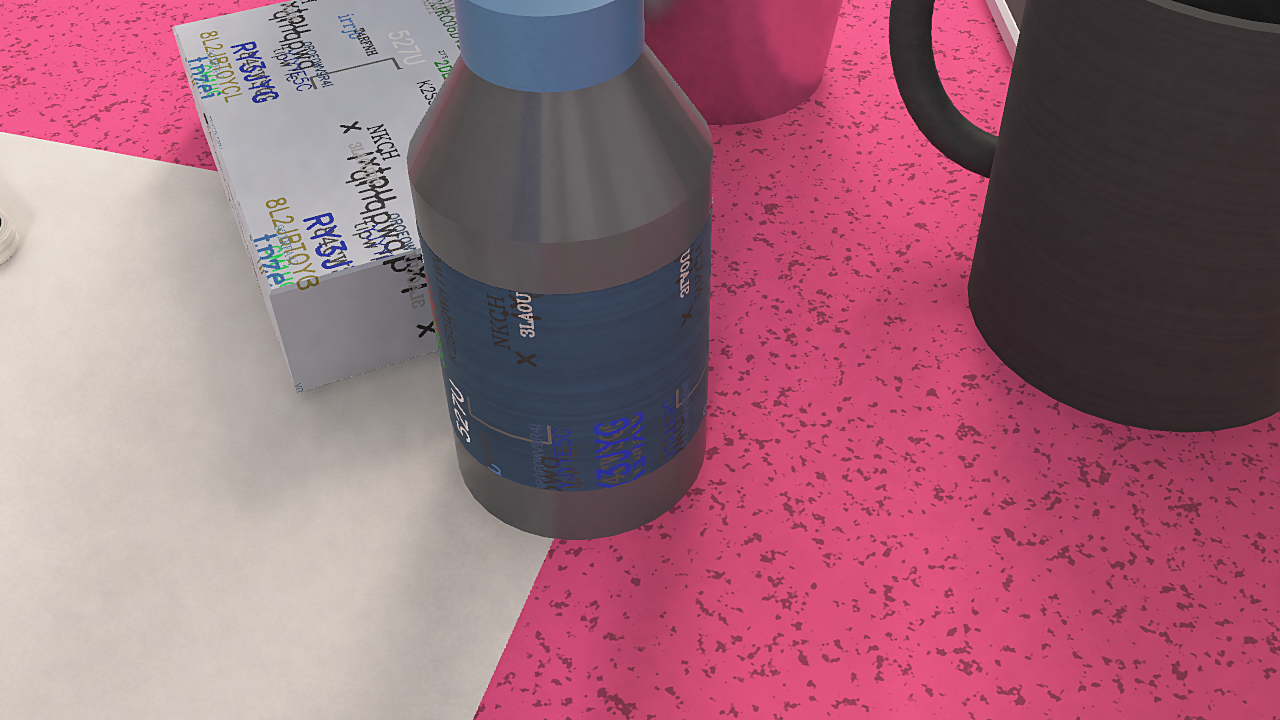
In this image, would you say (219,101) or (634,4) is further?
(219,101)

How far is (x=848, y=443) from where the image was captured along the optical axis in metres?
0.28

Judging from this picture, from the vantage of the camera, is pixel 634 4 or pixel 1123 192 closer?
pixel 634 4

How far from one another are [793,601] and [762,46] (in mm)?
160

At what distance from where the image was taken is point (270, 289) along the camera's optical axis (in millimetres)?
271

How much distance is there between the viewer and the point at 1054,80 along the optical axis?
0.25m

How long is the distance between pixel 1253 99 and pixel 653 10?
162 mm

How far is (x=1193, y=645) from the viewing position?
0.24 metres

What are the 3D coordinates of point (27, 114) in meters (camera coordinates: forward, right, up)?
(0.375, -0.176, 0.070)

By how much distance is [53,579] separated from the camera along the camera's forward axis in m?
0.26

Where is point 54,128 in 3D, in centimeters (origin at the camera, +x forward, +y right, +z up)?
(36.9, -16.5, 6.5)

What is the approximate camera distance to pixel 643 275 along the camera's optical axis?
0.22 metres

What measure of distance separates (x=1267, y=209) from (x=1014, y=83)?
0.184ft

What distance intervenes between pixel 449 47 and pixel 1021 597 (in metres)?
0.20

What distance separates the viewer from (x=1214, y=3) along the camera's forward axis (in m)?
0.29

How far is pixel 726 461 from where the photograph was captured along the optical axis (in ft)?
0.90

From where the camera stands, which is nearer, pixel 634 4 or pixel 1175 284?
pixel 634 4
